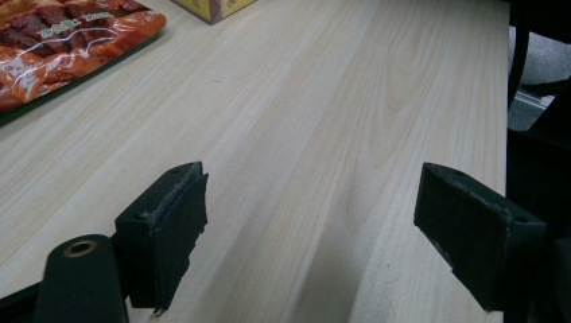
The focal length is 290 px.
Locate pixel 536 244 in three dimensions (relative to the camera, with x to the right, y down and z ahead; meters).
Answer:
(0.054, 0.018, 0.062)

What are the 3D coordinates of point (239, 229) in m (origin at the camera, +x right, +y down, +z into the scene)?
(-0.021, 0.030, 0.129)

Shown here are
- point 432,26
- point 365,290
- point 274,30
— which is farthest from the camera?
point 432,26

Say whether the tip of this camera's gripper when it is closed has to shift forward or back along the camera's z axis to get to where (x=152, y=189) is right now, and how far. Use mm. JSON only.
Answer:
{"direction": "back", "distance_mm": 38}

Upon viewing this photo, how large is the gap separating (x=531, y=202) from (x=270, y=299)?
9.06 inches

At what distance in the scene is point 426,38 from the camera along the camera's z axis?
0.722 feet

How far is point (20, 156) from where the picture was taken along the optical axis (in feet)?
0.445

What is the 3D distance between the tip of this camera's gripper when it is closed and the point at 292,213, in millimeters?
28

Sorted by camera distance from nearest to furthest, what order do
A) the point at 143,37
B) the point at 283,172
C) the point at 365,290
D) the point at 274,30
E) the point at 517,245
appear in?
the point at 517,245, the point at 365,290, the point at 283,172, the point at 143,37, the point at 274,30

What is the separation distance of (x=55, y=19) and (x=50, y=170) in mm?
100

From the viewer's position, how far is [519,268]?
0.064 meters

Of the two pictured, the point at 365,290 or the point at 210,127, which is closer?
the point at 365,290

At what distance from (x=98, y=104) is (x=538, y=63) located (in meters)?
1.655

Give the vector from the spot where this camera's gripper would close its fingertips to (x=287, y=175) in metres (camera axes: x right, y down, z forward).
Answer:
(-0.009, -0.001, 0.032)

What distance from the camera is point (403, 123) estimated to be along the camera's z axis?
172mm

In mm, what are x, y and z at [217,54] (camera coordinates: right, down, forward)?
(-44, -69, 186)

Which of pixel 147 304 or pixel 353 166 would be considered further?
pixel 353 166

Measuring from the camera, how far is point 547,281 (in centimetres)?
6.0

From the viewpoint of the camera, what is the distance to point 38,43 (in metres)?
0.160

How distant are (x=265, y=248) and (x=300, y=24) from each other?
0.534ft

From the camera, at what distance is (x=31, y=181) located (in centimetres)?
13.0

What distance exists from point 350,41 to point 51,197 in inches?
7.79

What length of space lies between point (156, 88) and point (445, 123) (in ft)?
0.561

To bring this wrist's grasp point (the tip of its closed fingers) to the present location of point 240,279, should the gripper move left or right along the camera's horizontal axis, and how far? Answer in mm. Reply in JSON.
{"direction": "left", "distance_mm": 28}

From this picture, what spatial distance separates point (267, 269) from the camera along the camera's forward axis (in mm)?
122

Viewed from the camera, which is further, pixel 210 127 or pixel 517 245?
pixel 210 127

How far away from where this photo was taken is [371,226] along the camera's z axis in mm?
136
